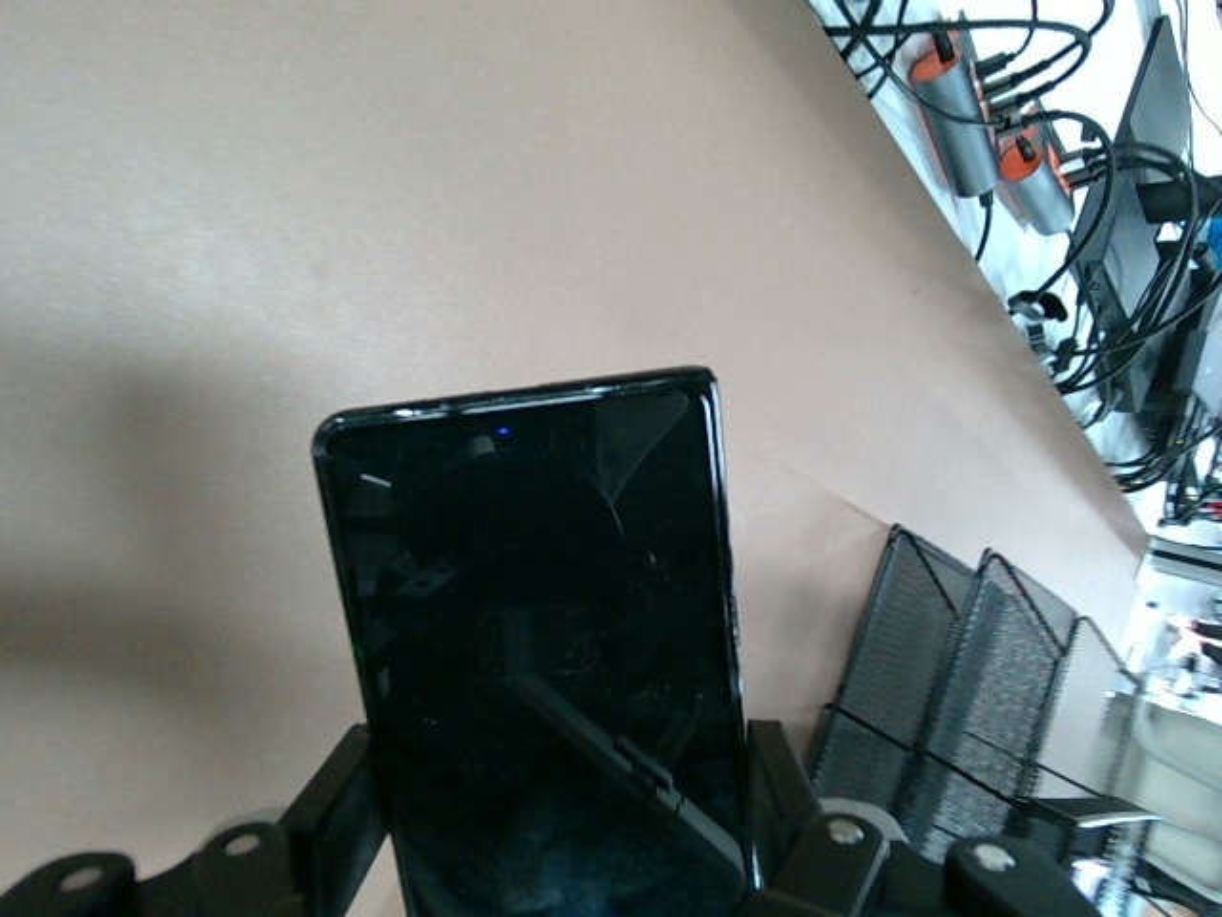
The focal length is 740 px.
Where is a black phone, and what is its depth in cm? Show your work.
Pixel: (537, 650)
Edge pixels: (357, 672), (737, 640)
Size in pixels = √((737 − 357)² + (672 − 640)²) = 381 px
Real size ≈ 6.9 cm
Distance from the camera = focal length × real size ÷ size in pixels = 740 × 6.9 ÷ 381 = 13.4 cm
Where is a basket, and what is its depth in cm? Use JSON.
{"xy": [972, 650], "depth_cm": 51.3}
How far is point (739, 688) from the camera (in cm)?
14.0
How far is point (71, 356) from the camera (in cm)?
20.0
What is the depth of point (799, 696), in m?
0.487
